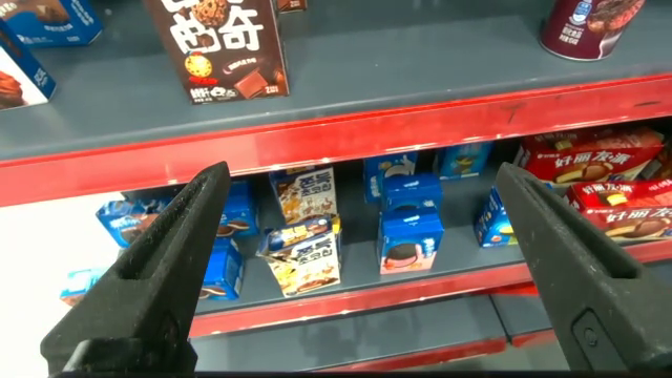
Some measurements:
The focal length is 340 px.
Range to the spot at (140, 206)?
62.7 centimeters

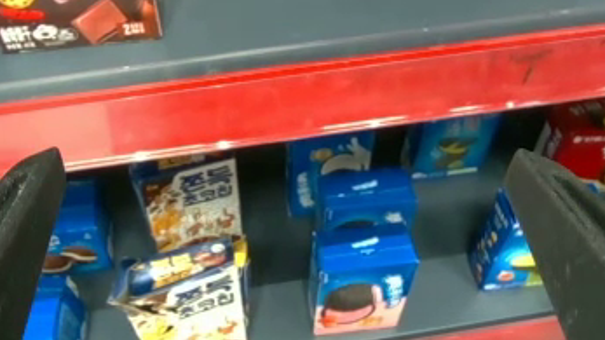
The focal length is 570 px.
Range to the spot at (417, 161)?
77.2 centimeters

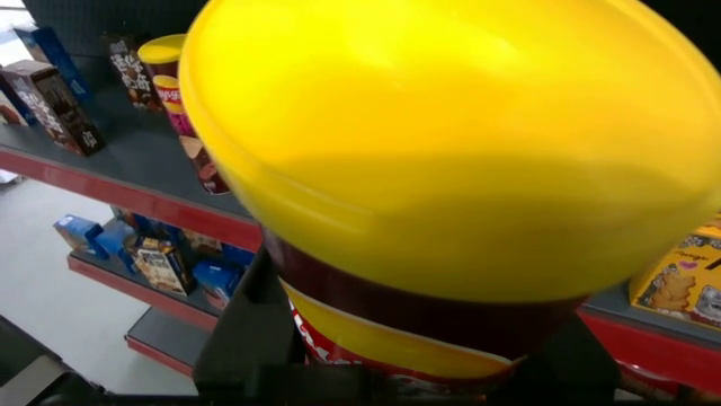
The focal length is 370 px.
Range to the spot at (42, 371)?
45.0 centimeters

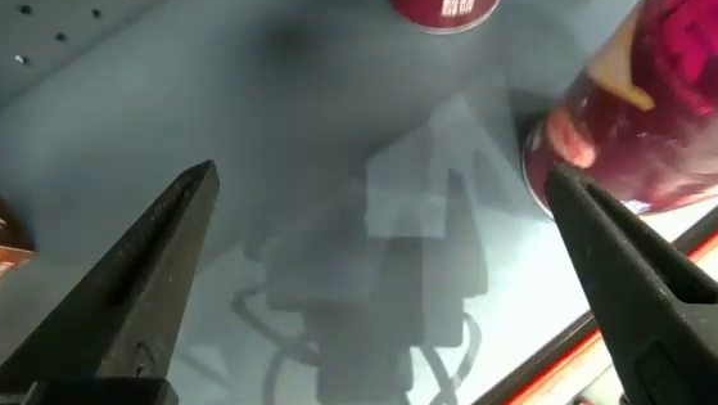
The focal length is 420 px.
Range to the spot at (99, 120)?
23.4 centimeters

